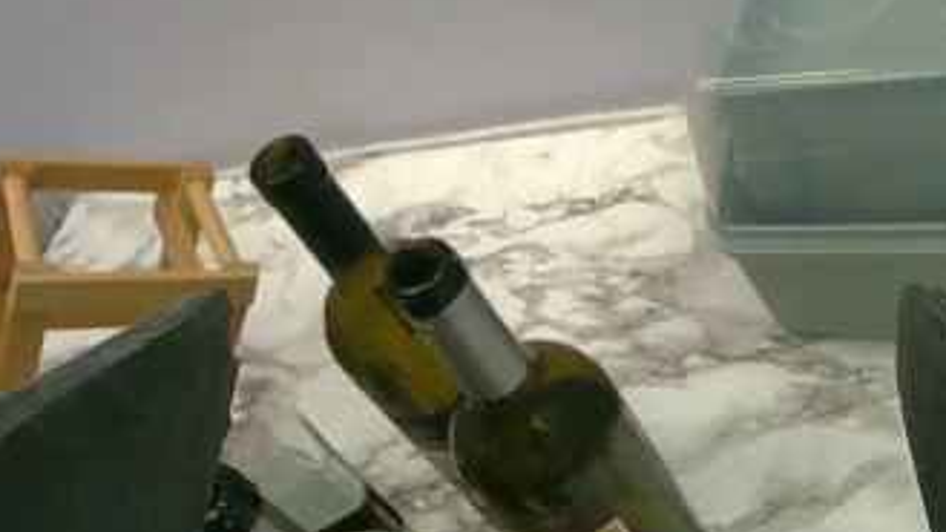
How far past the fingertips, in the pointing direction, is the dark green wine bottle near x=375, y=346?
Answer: The dark green wine bottle near x=375, y=346 lies ahead of the gripper tips, along the gripper axis, by 18.8cm.
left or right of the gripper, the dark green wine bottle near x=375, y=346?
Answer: From the hand's current position, the dark green wine bottle near x=375, y=346 is to the left.
